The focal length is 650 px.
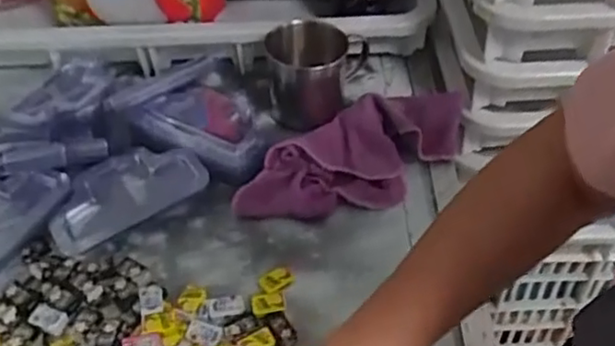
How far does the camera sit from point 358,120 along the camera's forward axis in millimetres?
618

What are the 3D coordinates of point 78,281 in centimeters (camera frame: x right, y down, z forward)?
(-18.6, 8.8, 52.5)

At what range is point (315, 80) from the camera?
2.037ft

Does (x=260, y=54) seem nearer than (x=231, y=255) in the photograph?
No

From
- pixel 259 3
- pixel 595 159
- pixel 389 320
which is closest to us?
pixel 595 159

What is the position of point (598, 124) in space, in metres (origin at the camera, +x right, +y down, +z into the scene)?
(0.163, -0.027, 0.361)

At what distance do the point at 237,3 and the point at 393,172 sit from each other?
32.4 cm

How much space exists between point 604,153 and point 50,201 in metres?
0.47

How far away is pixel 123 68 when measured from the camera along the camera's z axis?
756mm

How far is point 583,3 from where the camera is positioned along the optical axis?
554 mm

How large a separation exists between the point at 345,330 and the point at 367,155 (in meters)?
0.21

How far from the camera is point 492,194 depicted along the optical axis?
418 millimetres

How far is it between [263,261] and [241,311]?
51 mm

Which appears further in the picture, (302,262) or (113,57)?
(113,57)

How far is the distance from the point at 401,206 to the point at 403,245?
43mm

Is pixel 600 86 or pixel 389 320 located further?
pixel 389 320

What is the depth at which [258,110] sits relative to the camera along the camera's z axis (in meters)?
0.71

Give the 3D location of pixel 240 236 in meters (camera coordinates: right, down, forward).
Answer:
(-0.059, 0.056, 0.573)

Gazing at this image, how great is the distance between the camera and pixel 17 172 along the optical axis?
57.2 cm

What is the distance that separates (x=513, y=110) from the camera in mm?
641

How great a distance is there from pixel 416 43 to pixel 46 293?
18.04 inches

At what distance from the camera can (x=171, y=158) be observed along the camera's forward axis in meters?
0.61

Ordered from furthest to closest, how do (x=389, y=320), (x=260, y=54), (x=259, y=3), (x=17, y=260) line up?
(x=259, y=3) → (x=260, y=54) → (x=17, y=260) → (x=389, y=320)
